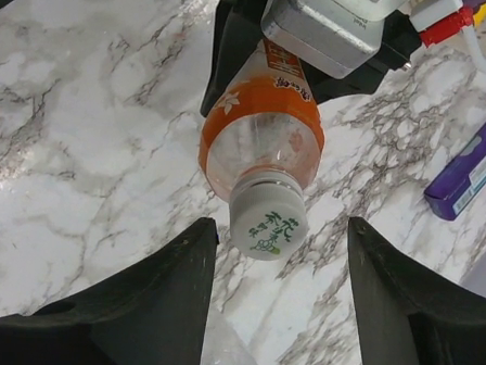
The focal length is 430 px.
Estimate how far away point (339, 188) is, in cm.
53.6
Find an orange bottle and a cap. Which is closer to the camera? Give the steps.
Orange bottle: pixel (264, 131), depth ≈ 18.3 cm
Cap: pixel (265, 222), depth ≈ 15.7 cm
Depths: 15.7 < 18.3
Closer: cap
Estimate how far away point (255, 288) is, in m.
0.503
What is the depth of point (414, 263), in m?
0.099
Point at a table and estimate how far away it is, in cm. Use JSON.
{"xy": [79, 104], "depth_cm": 35.3}
